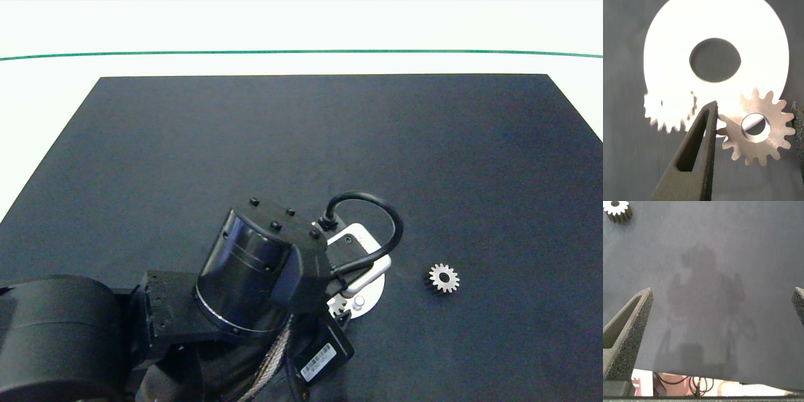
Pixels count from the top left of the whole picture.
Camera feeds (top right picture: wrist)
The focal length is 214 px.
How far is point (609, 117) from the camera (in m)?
0.210
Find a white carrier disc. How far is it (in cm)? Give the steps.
Position in the image: (717, 56)
Opposite edges: (644, 63), (788, 63)
Size in the image = 788 − 644 = 144 px
True size ≈ 13.6 cm
Depth = focal length × true size ÷ size in the image = 214 × 13.6 ÷ 144 = 20.2 cm
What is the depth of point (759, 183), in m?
0.210
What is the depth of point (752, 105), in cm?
11.0
